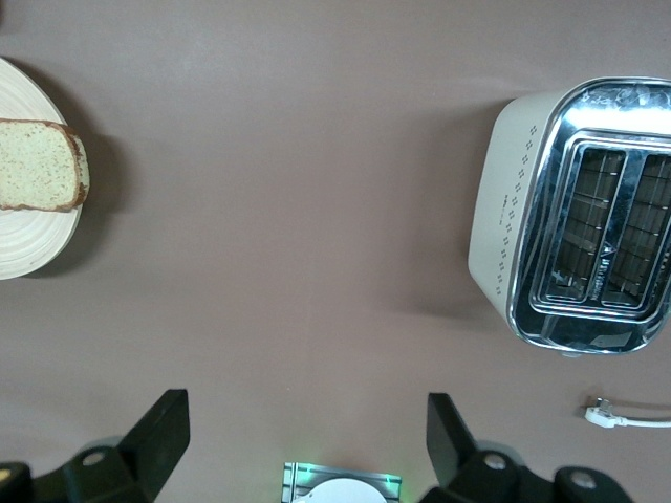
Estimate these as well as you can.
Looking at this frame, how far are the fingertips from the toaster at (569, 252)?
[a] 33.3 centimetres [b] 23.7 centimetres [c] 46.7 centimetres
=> [a]
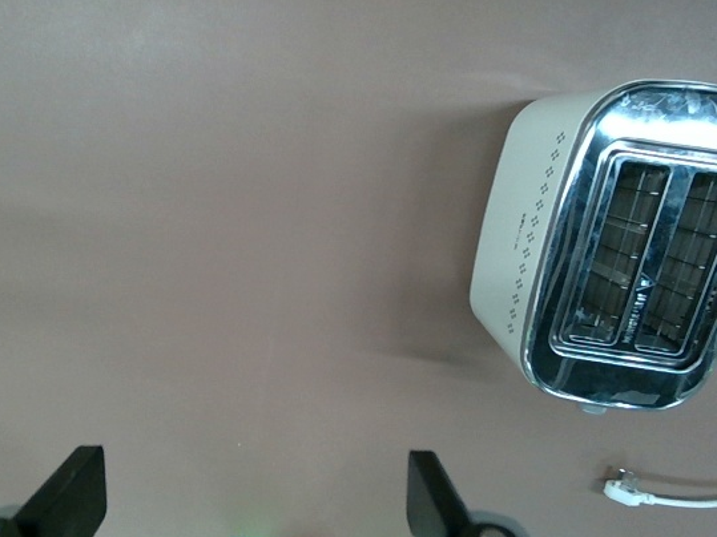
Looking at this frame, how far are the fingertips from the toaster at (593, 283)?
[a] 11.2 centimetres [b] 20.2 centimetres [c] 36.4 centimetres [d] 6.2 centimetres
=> [c]
